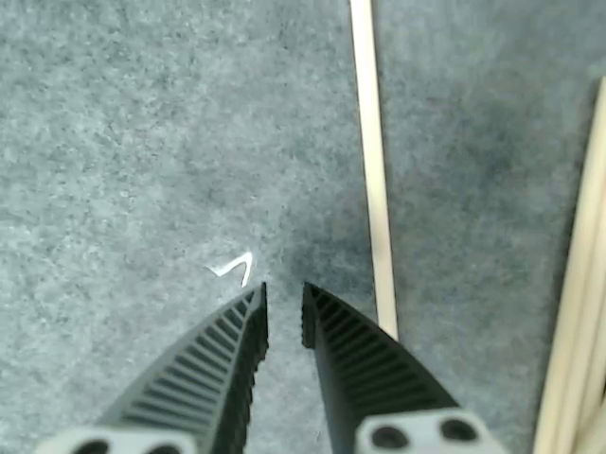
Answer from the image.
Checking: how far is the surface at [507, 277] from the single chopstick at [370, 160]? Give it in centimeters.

5.8 centimeters

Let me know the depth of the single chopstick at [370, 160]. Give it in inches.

5.1 inches

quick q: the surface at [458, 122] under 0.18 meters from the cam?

yes

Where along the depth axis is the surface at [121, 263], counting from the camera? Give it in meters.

0.141 meters

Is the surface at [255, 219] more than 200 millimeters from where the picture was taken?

no

